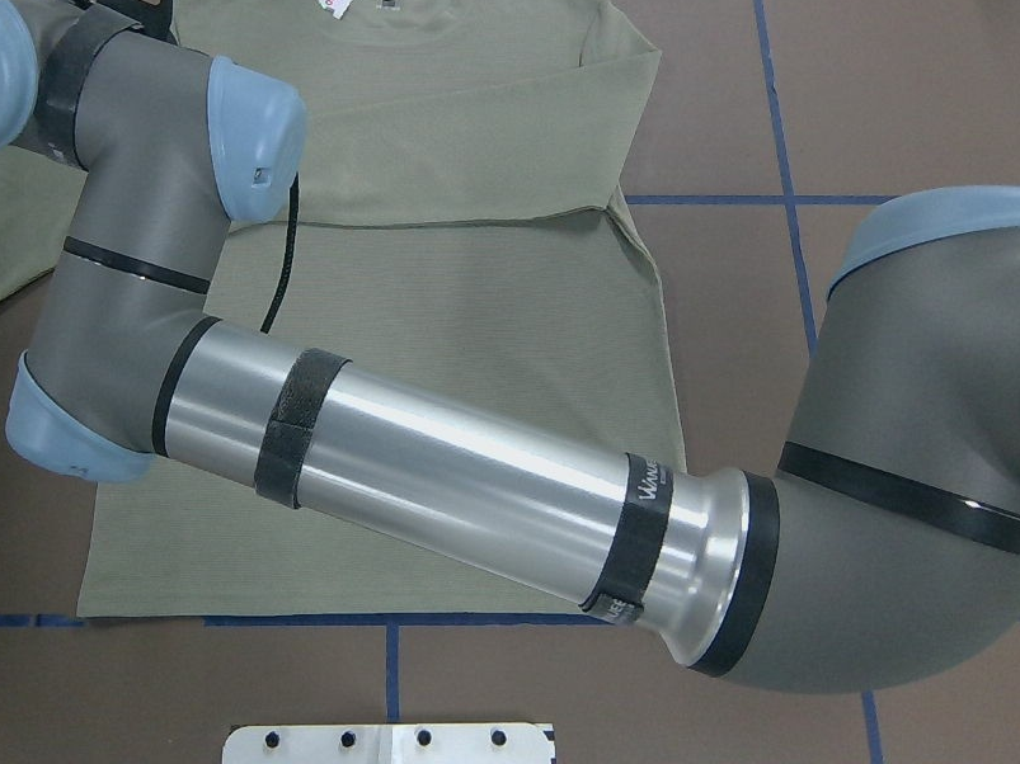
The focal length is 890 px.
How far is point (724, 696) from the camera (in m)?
0.737
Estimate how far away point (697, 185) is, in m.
0.905
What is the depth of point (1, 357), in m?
0.832
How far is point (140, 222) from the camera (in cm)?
42.7
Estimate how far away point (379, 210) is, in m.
0.886
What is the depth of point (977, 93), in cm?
94.8
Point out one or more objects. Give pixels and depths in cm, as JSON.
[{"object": "olive green long-sleeve shirt", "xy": [468, 216], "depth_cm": 88.8}, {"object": "white base plate", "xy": [402, 741], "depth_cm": 70.5}]
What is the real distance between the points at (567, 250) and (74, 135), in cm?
54.6
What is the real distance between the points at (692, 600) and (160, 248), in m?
0.294
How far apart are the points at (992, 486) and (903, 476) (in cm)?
3.2
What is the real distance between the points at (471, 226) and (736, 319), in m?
0.271
